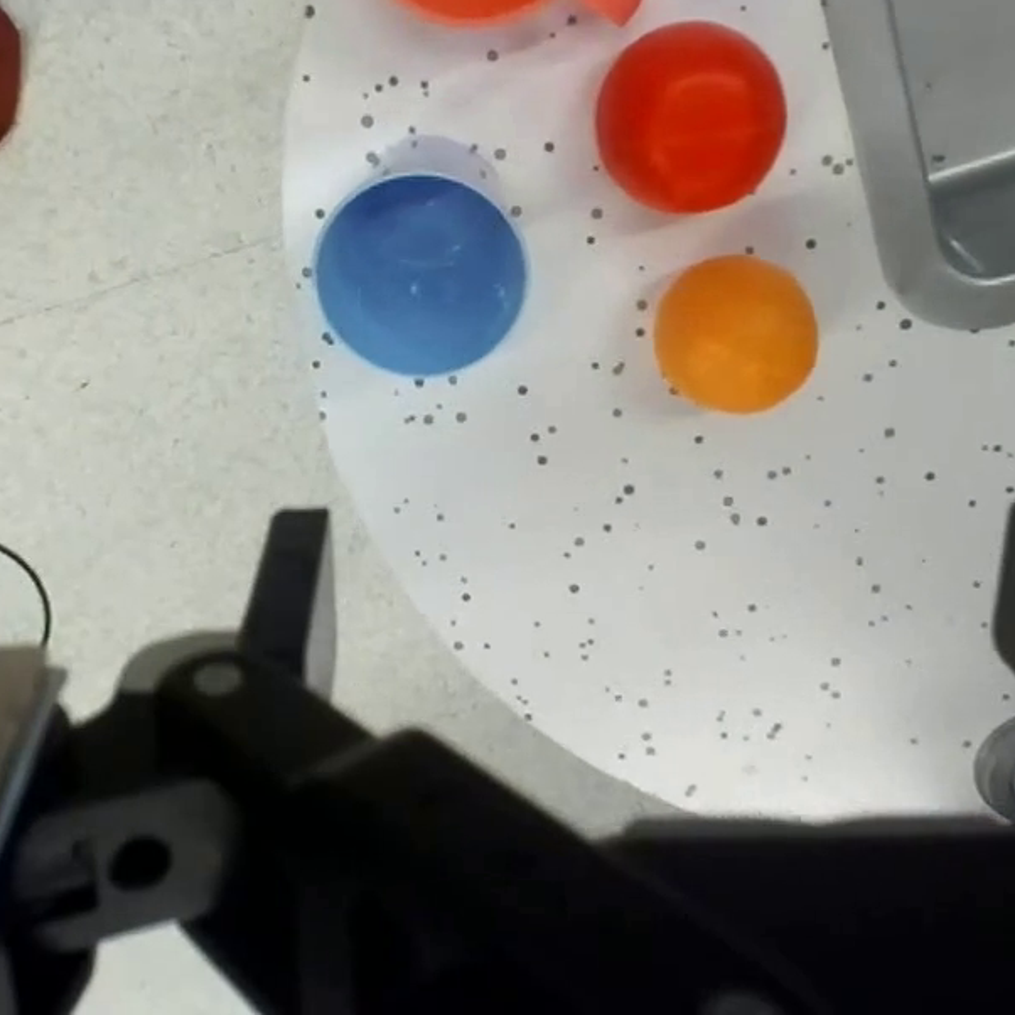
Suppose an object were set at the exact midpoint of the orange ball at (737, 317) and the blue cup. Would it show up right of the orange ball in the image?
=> no
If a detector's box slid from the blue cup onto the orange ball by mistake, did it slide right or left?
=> right
